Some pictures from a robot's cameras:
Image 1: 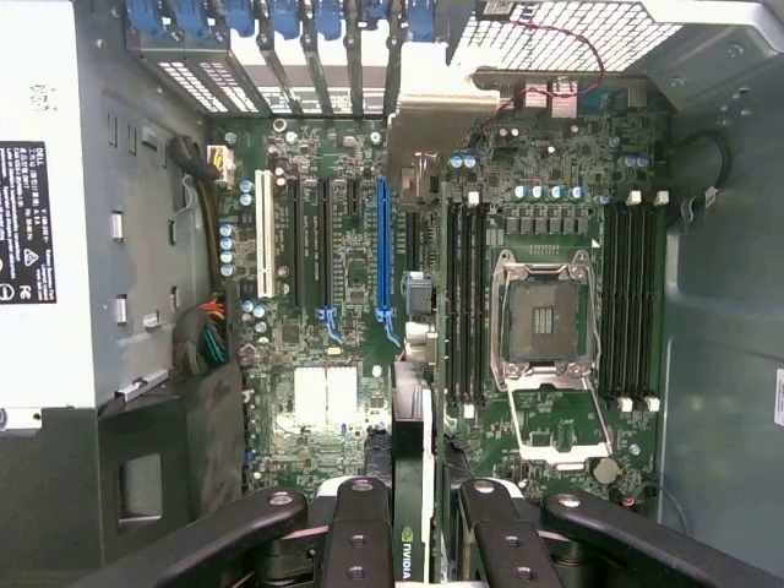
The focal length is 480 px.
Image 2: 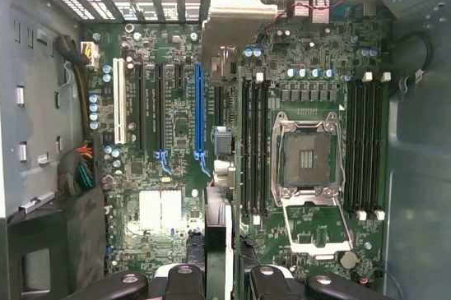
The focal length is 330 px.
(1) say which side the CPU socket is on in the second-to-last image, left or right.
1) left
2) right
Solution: 2
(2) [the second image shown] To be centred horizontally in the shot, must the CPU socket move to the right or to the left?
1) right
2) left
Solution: 2
